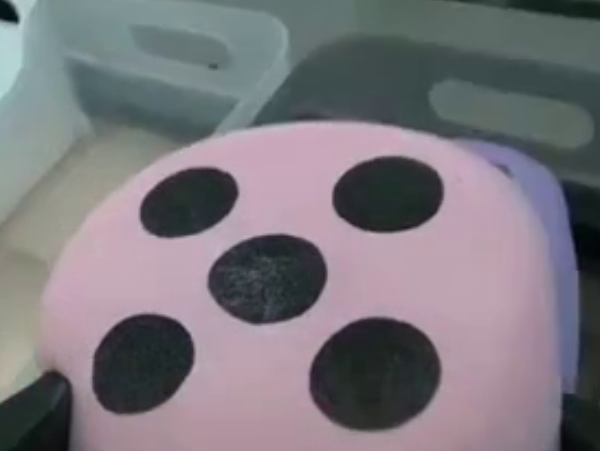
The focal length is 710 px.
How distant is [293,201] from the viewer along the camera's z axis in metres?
0.100

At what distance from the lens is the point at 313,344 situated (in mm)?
84

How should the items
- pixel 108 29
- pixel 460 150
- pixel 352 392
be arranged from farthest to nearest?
pixel 108 29, pixel 460 150, pixel 352 392

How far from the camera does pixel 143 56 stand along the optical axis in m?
0.338

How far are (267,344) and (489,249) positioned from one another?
0.029 meters

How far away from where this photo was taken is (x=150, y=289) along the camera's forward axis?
9.6 centimetres

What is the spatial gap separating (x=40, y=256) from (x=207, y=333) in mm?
256

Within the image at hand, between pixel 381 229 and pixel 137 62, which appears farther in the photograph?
pixel 137 62

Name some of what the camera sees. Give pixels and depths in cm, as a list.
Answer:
- pink die [306, 379]: 8.2 cm

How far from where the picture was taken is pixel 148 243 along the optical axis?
0.102 meters

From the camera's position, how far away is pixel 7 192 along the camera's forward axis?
341 mm

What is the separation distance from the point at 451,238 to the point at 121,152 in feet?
0.955

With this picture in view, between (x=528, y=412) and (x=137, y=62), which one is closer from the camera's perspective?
(x=528, y=412)

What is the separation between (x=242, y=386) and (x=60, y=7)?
30.6cm

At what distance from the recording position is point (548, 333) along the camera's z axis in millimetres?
86

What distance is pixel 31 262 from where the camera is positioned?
1.045 feet

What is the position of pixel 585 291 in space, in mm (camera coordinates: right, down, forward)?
(106, 25, 278)

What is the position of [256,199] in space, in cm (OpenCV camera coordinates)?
(-0.6, -0.4, 10.2)
